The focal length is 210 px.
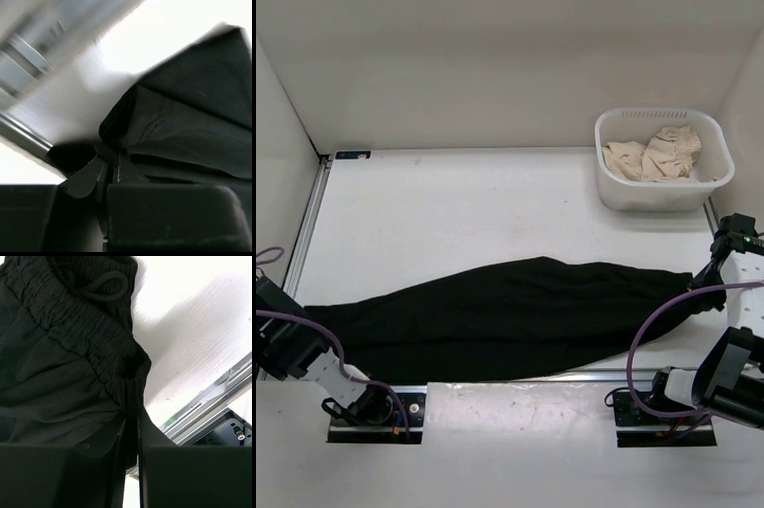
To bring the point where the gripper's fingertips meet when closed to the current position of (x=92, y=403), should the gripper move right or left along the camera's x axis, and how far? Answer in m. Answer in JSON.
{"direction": "left", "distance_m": 0.042}

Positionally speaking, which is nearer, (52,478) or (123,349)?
(52,478)

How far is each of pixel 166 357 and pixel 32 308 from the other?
0.14m

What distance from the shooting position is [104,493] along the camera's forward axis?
0.06 m

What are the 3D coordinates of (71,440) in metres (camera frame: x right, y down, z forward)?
(-0.061, 0.066, 0.235)

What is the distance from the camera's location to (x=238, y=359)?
22.4 centimetres

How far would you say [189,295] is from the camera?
18.8 cm

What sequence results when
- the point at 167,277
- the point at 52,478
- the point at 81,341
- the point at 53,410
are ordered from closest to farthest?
the point at 52,478 < the point at 167,277 < the point at 81,341 < the point at 53,410

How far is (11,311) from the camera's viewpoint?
0.19 m

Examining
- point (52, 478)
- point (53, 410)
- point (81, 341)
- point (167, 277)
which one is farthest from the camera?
point (53, 410)

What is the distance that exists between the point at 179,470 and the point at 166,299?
0.19 meters

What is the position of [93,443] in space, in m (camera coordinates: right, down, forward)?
(-0.013, 0.024, 0.081)

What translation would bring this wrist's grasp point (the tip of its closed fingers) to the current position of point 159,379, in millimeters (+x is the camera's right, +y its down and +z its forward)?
(34, -22, 93)

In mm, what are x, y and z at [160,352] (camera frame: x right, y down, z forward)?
(38, -32, 222)

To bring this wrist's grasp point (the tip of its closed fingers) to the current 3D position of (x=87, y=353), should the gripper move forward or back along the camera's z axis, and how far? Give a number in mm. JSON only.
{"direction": "forward", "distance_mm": 58}

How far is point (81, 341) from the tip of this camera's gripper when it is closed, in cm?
9.0

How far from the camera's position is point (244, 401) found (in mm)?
252

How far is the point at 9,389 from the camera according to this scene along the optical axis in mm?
225

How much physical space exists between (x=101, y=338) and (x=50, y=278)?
64 mm

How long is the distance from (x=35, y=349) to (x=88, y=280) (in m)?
0.08

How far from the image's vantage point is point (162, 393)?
0.26 m

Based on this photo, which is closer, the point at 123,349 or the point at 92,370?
the point at 123,349

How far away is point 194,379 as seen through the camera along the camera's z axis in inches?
9.50

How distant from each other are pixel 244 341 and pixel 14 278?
22.7 cm

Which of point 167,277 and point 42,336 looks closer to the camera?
point 167,277

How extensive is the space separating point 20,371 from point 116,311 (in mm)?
110

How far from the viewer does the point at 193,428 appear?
0.30 m
